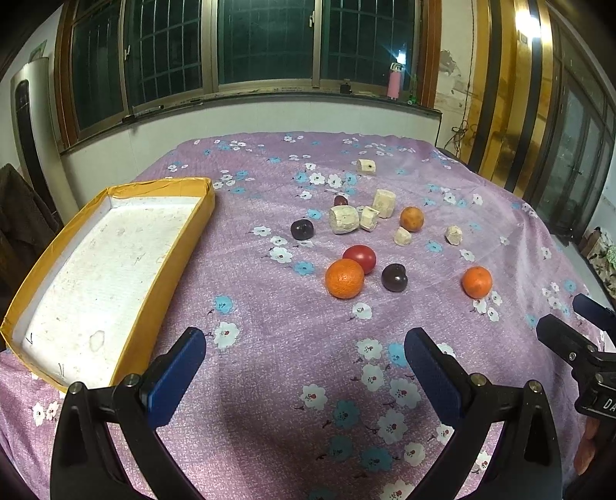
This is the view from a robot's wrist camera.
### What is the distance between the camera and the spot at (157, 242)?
25.3 centimetres

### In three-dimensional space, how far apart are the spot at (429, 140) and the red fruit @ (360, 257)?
141.2 centimetres

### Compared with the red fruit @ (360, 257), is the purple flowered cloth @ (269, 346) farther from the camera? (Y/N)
N

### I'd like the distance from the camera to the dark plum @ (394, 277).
20.5 centimetres

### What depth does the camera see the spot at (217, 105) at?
102.7 centimetres

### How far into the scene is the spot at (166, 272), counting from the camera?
18.0 centimetres

